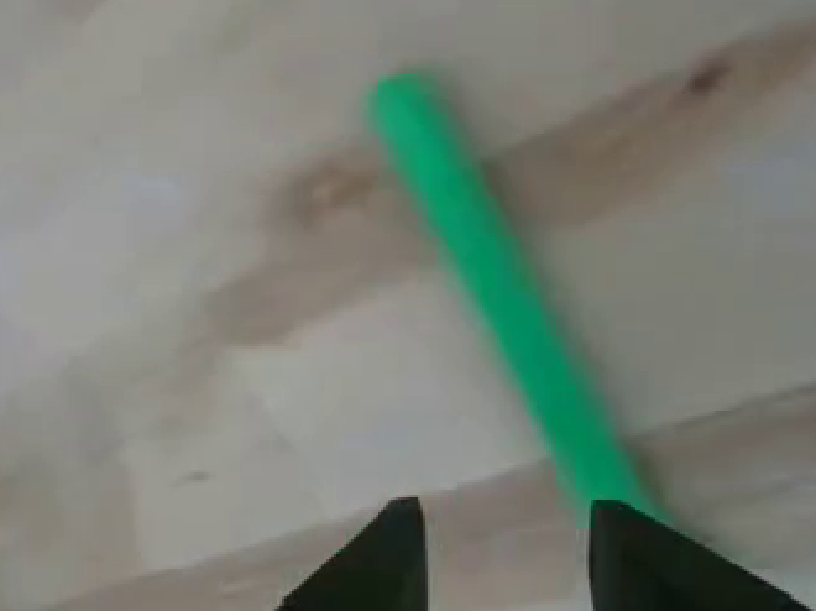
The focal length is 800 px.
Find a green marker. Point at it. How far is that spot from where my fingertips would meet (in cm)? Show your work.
Where the fingertips would meet: pixel (498, 529), depth ≈ 11.0 cm
Green marker: pixel (493, 283), depth ≈ 12.2 cm
Ahead = object depth - fingertip depth = 12.2 - 11.0 = 1.2 cm
Right of the fingertips ≈ 0.0 cm
Down from the fingertips ≈ -3.5 cm
Straight-line distance = √(ahead² + right² + down²) = √(1.2² + 0.0² + (-3.5)²) = 3.7 cm
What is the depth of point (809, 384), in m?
0.117
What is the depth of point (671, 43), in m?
0.103
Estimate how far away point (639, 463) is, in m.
0.130
